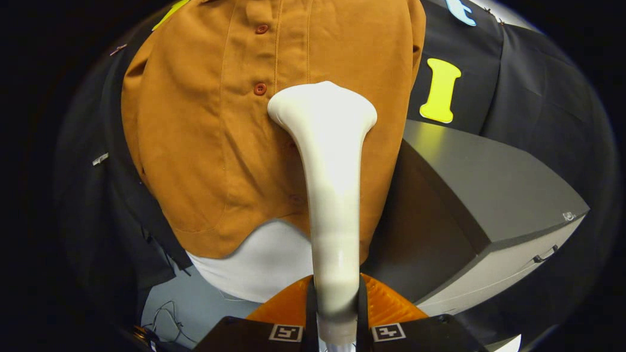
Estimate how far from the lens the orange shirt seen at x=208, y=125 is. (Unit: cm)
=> 20.7 centimeters
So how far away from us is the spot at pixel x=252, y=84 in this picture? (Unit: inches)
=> 7.3 inches
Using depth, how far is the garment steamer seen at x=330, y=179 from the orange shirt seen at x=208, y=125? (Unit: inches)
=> 6.9 inches
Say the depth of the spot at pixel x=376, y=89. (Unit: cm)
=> 18.5 centimeters
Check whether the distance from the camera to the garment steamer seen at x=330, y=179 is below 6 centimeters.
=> no
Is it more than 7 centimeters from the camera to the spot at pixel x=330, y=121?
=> yes
